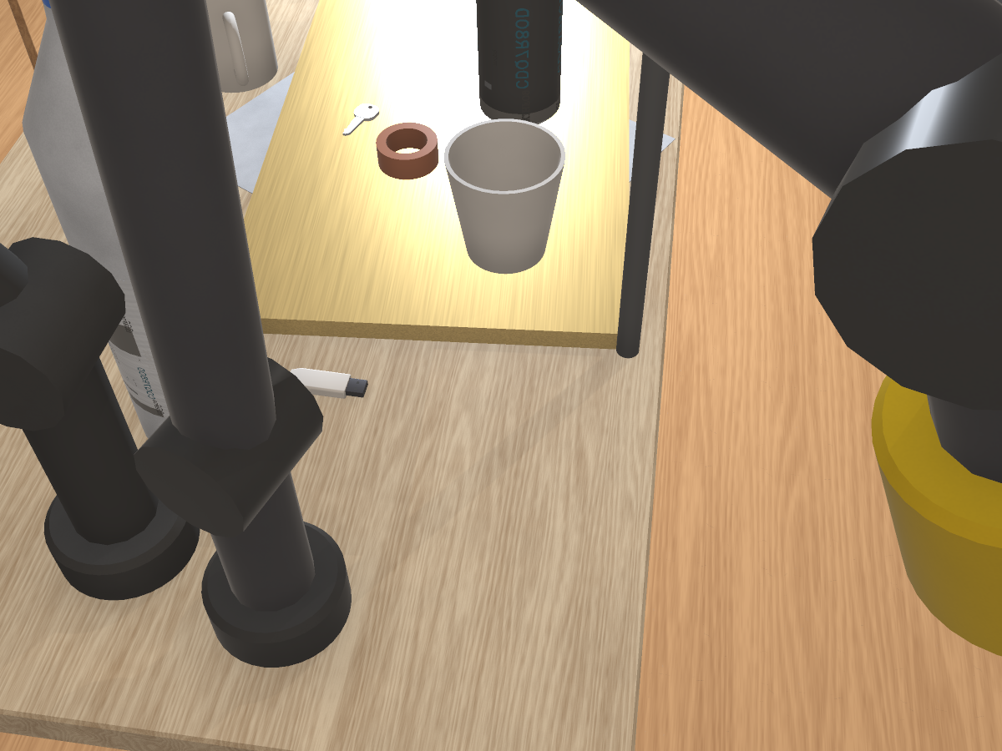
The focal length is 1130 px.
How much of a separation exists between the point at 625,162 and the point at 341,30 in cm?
30.9

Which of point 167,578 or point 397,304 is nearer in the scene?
point 167,578

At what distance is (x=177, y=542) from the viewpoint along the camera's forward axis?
63.8 cm

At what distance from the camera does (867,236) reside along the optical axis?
20.0 cm

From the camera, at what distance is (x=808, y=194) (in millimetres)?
2075

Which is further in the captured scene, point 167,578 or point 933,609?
point 167,578

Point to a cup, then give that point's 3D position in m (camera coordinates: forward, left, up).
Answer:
(505, 165), at (0.802, -0.003, 0.149)

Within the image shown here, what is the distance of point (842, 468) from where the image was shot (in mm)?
1660

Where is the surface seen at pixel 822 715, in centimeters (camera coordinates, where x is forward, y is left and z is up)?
(140.7, -40.0, -42.4)

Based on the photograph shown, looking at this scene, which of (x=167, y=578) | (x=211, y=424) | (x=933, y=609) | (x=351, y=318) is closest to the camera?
(x=933, y=609)

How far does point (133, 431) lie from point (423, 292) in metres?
0.214

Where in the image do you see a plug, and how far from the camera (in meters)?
[331,383], 0.742 meters

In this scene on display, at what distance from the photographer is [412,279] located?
79.5 centimetres

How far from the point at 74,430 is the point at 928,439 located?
0.425 meters

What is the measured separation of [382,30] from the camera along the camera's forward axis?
1.011m

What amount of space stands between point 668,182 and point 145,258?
557 mm

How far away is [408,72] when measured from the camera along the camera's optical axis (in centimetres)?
96.6

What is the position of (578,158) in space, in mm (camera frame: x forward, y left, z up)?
(884, -60, 170)

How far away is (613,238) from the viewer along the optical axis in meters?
0.821
